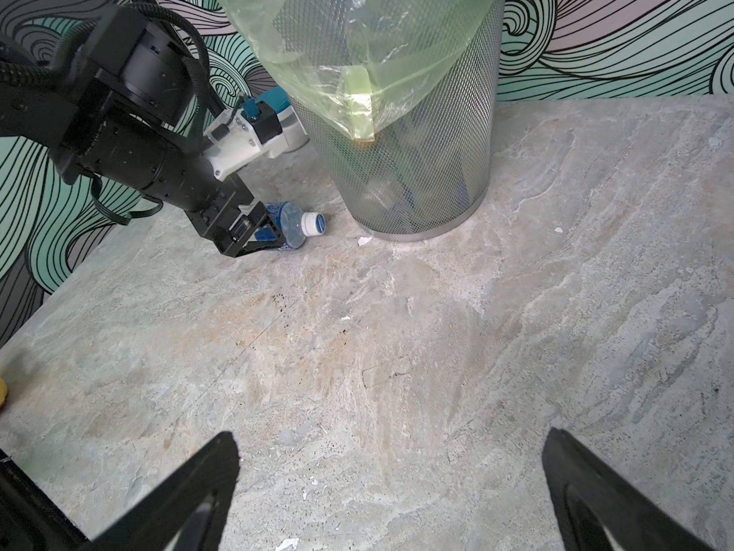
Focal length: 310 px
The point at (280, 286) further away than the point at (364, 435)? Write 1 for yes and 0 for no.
1
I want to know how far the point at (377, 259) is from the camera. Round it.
About 41 cm.
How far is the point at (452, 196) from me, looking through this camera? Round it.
About 35 cm.
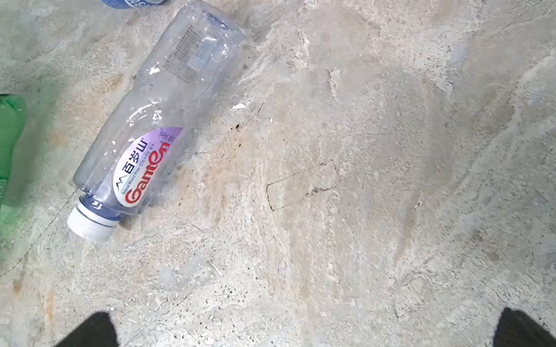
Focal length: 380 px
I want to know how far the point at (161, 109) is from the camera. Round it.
About 27 cm.
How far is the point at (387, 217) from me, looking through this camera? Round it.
About 25 cm.
